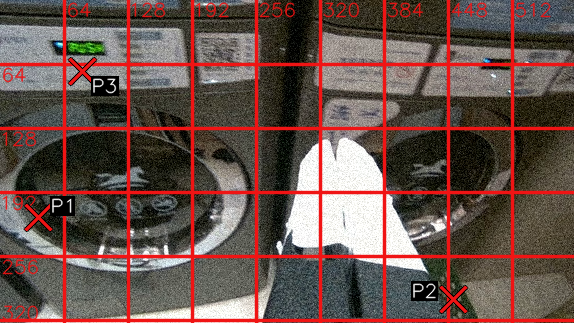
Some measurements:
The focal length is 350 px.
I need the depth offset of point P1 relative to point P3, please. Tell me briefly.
The front-to-back separation from point P3 back to point P1 is 22 cm.
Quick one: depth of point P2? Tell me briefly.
Relative to the camera, point P2 sits at a depth of 100 cm.
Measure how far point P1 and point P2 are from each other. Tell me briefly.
The vector from point P1 to point P2 has a length of 110 cm.
